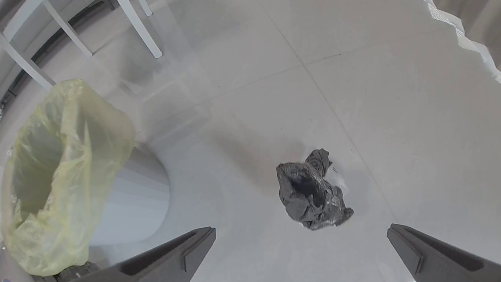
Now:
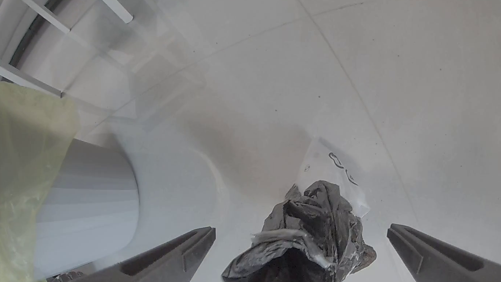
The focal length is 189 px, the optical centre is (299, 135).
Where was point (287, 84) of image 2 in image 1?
[284, 119]
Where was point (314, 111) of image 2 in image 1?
[306, 139]
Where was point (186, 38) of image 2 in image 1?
[200, 80]
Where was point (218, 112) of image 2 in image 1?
[228, 140]
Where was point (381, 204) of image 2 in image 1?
[366, 212]
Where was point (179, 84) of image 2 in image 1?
[193, 117]
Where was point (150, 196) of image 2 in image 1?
[158, 212]
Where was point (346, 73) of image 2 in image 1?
[330, 109]
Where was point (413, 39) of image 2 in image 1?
[382, 81]
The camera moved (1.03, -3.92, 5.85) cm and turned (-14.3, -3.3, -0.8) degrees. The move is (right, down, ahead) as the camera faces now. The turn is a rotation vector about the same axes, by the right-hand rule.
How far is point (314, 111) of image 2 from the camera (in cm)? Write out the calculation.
In image 1: (306, 139)
Lens distortion: small
Corrected for the turn = (306, 139) rotated by (14.3, 3.3, 0.8) degrees = (318, 91)
Parallax in y = 91 - 111 = -20 px
Pixels from centre = 91 - 135 = -44 px
Depth = (focal length * move down - pixels from centre * move ahead) / parallax = (189 * (-3.92) - (-44) * 5.85) / (-20) = (-740.88 - (-257.4)) / (-20) = -483.48 / (-20) = 24.2 cm
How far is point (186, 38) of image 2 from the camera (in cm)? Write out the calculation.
In image 1: (200, 80)
Lens distortion: too large to triangulate
Estimated depth ~ 27.6 cm
